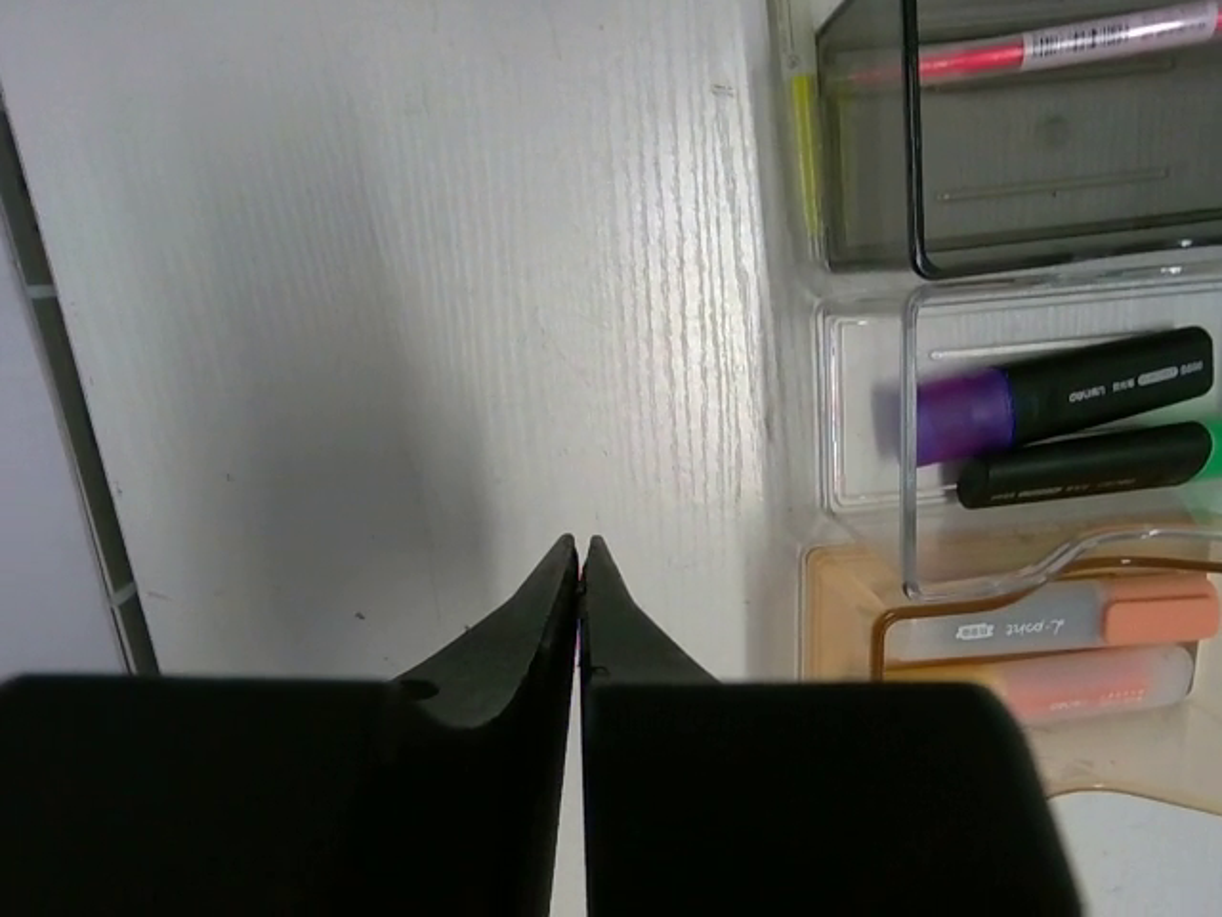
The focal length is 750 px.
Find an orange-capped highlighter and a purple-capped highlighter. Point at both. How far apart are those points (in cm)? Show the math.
Orange-capped highlighter: at (1045, 688), depth ~ 25.5 cm
Purple-capped highlighter: at (995, 409), depth ~ 23.2 cm
Offset across the image ~ 9.8 cm
Depth offset = 25.5 - 23.2 = 2.3 cm
Distance = sqrt(offset across the image**2 + depth offset**2) = sqrt(9.8**2 + 2.3**2) = 10.1 cm
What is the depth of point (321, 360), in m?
0.228
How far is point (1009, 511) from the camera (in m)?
0.255
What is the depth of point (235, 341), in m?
0.225
